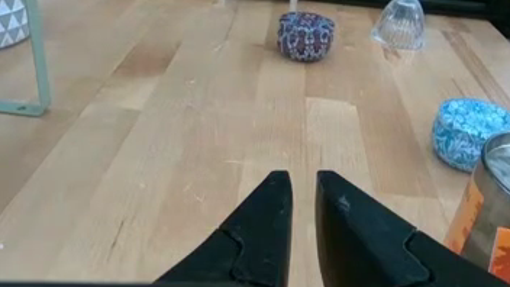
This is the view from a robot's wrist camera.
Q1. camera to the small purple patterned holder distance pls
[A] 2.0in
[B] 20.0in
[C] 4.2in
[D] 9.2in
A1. [B] 20.0in

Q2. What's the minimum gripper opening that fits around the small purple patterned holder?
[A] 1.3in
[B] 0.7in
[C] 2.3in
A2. [C] 2.3in

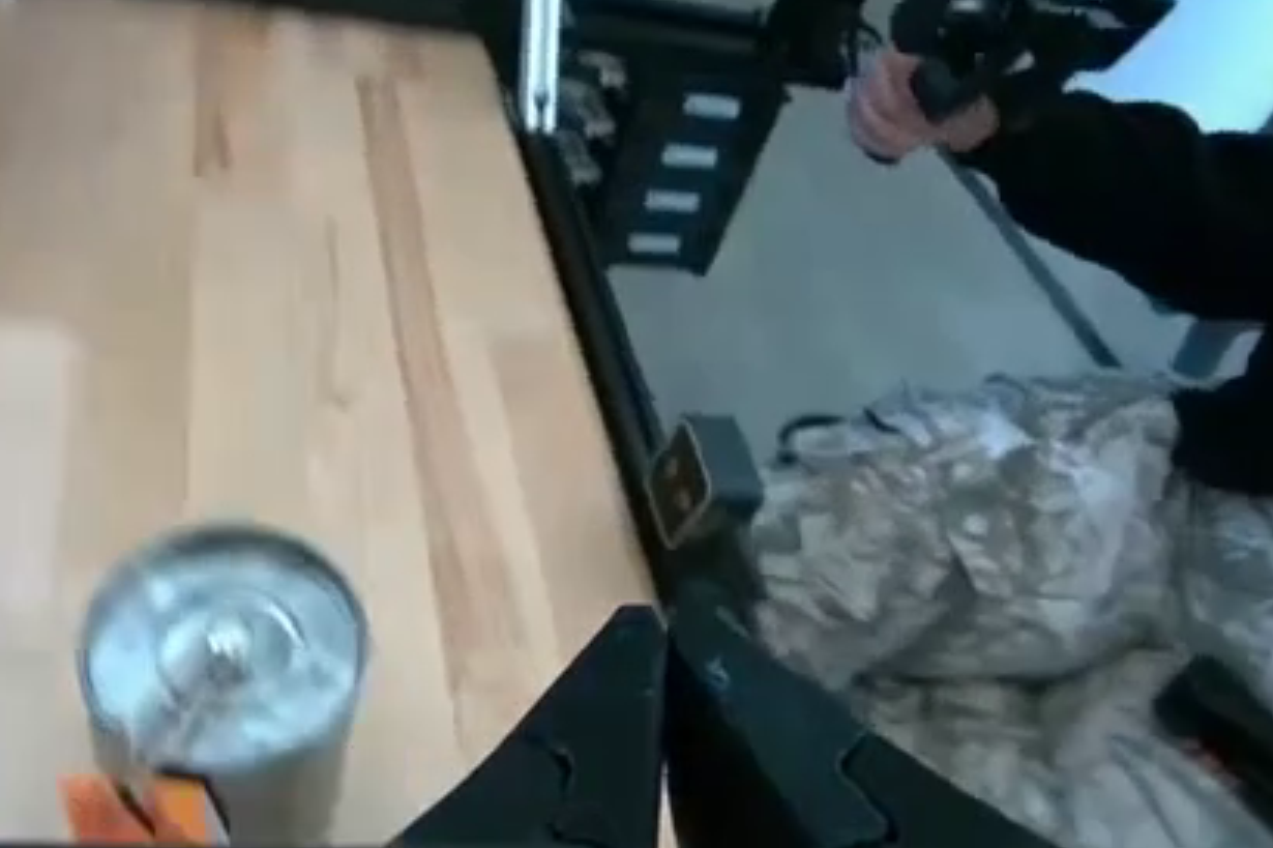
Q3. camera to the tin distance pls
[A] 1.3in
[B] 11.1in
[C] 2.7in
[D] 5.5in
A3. [B] 11.1in

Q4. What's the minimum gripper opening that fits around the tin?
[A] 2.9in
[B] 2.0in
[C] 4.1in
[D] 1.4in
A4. [A] 2.9in

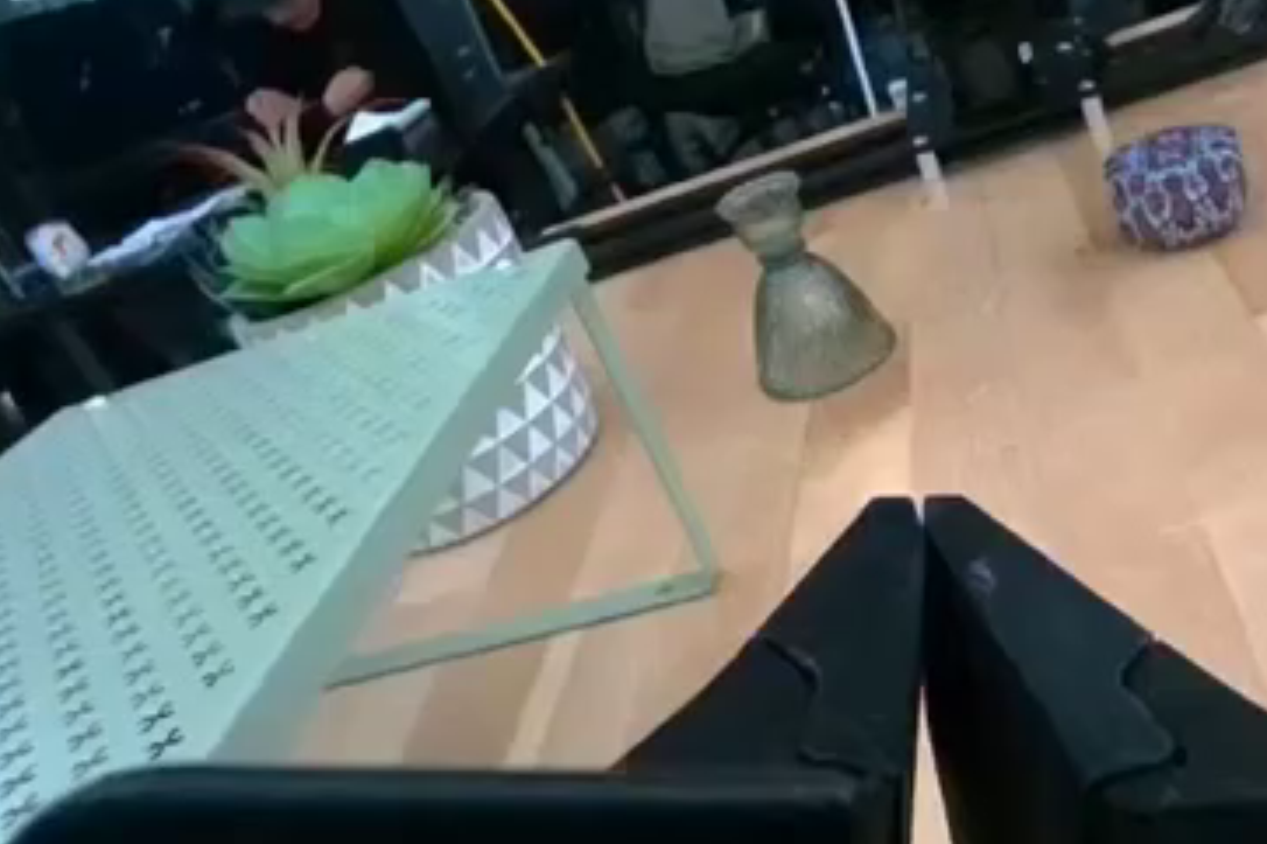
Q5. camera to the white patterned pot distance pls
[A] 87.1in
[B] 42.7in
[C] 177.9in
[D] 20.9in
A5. [D] 20.9in

